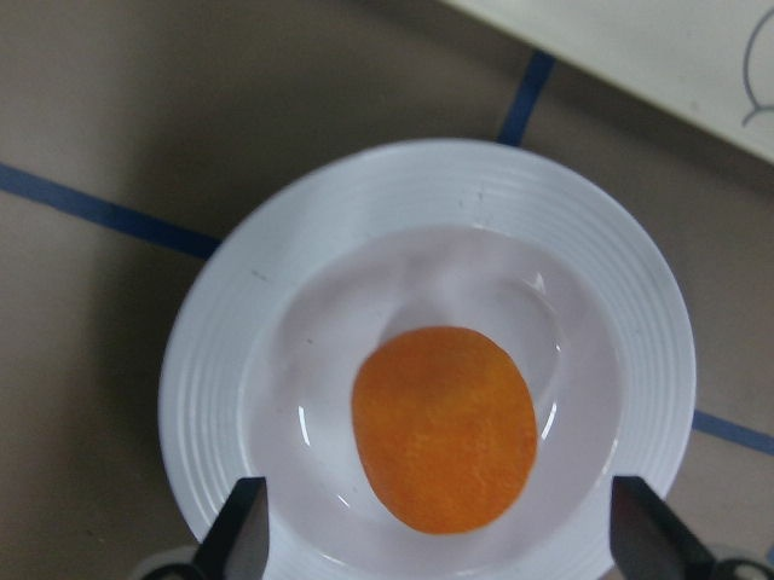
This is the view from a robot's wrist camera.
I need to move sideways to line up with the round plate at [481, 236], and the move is 2.4cm to the right.
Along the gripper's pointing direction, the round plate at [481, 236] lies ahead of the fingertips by 7.2cm.
